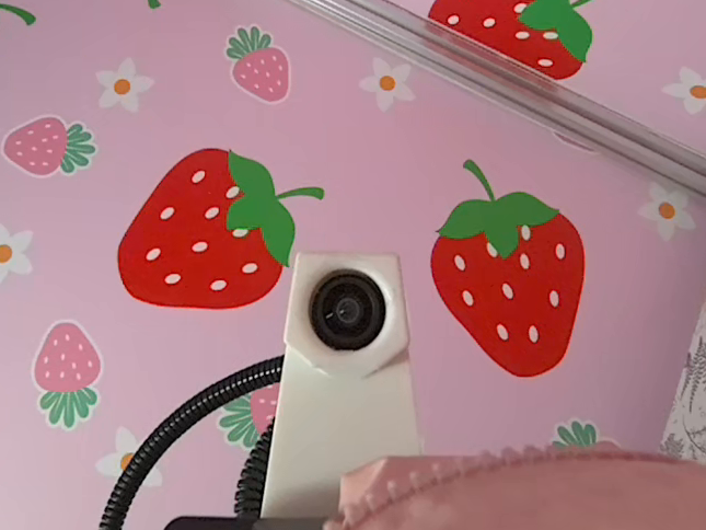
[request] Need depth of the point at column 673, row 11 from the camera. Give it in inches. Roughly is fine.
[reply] 27 in
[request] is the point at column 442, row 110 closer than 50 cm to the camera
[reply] no
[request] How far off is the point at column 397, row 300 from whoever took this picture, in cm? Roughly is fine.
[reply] 21 cm
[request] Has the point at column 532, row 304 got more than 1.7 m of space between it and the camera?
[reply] no
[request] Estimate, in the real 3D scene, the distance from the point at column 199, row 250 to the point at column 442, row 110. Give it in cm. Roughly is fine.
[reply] 31 cm
